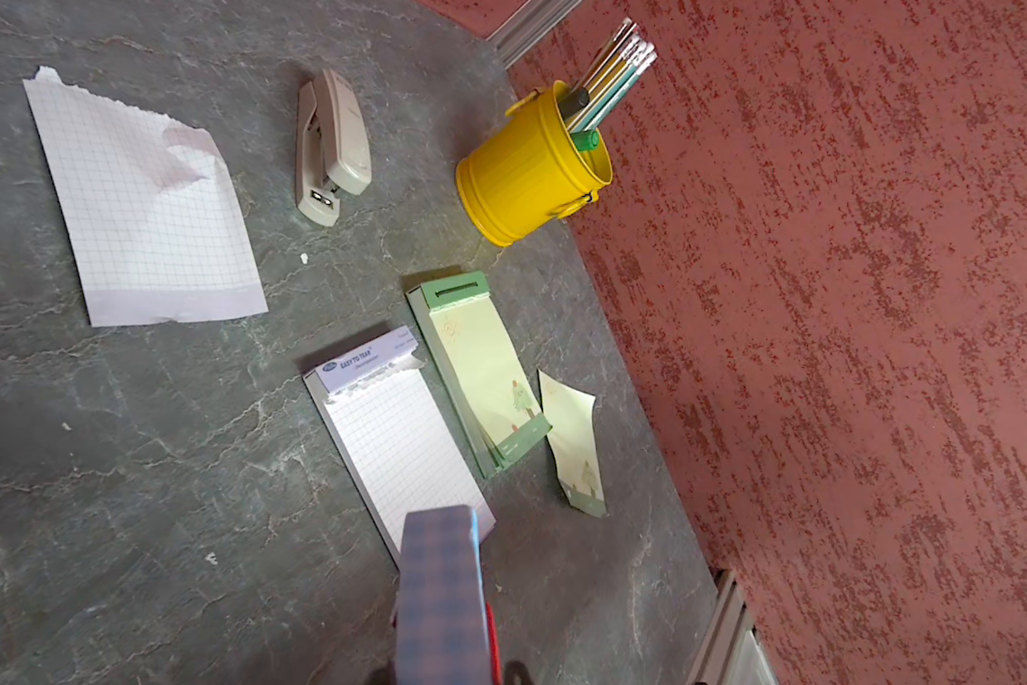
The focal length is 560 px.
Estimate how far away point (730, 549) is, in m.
0.727
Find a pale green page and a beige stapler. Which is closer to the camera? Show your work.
Pale green page: pixel (492, 382), depth ≈ 44.4 cm
Beige stapler: pixel (332, 139), depth ≈ 35.7 cm
Depths: 35.7 < 44.4
Closer: beige stapler
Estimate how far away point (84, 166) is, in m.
0.269
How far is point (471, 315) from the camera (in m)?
0.455
